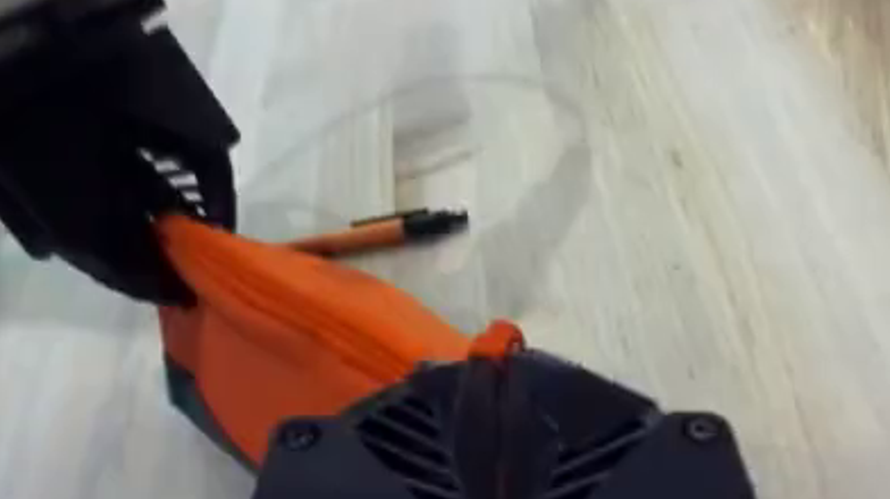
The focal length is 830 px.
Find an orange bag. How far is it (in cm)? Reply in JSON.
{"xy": [300, 334], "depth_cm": 27.5}
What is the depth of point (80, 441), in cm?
40.5
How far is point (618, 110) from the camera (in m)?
0.43
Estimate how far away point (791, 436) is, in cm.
29.8
